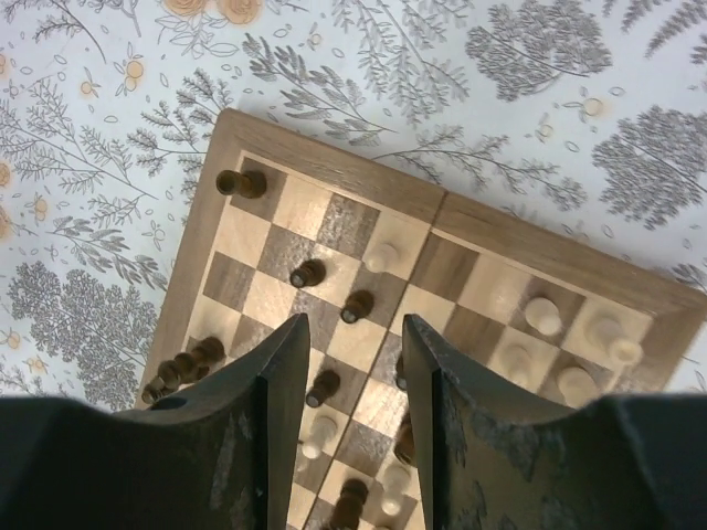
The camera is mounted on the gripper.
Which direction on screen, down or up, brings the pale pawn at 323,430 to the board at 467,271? Up.
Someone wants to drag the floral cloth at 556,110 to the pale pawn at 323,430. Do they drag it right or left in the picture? Left.
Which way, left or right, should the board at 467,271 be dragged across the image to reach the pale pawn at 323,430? Left.
